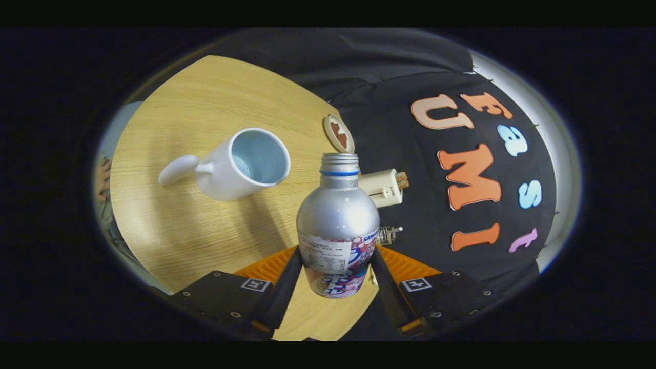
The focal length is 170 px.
Determine whether point (217, 213) or the bottle at (338, 225) is closer to the camera.
Answer:
the bottle at (338, 225)
Can you tell how far point (271, 233) is from the camera (cm)? Round it. Don't use digits.
Answer:
twenty-five centimetres
please estimate depth for point (364, 287)
Use cm. Round it. Don't use digits.
Answer:
forty-four centimetres
